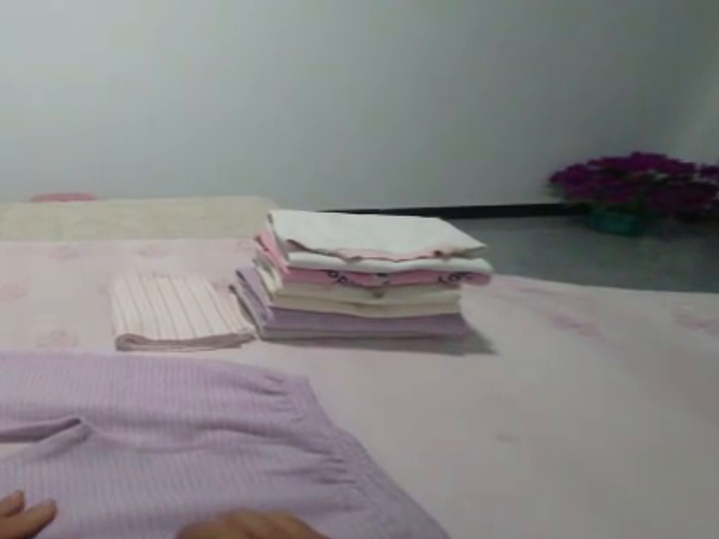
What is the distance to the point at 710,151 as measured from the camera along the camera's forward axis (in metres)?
2.881

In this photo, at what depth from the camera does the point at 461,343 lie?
2.369 feet

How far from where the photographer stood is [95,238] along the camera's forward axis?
2.770ft

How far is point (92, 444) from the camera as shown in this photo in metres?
0.421

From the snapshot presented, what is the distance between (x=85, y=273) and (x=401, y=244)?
0.404 m

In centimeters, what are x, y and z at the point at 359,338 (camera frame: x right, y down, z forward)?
(-0.4, 9.8, 67.9)

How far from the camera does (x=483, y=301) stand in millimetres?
901

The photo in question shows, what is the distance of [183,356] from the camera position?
1.892ft

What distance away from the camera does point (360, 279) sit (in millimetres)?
628

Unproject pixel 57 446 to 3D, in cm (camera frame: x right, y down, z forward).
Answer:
(-22.2, 19.5, 40.3)

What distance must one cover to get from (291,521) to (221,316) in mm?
322

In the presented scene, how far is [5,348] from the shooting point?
0.509 metres

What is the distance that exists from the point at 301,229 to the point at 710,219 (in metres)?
2.541

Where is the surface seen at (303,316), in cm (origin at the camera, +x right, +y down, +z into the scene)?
(-5.7, 6.8, 64.4)

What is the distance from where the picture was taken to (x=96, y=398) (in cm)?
47.4
